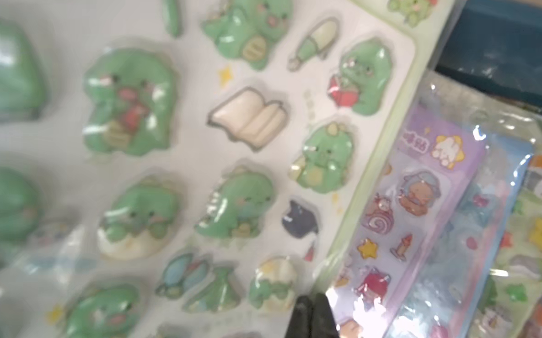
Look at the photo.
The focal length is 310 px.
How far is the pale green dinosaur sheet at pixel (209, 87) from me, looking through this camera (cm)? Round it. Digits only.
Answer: 7
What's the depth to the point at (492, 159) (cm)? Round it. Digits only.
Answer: 12
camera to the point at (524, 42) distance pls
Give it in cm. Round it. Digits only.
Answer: 10
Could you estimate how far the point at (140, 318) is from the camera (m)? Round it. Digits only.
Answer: 0.08
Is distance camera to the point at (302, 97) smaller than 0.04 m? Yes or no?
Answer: No.
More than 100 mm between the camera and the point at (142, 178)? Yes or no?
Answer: No.
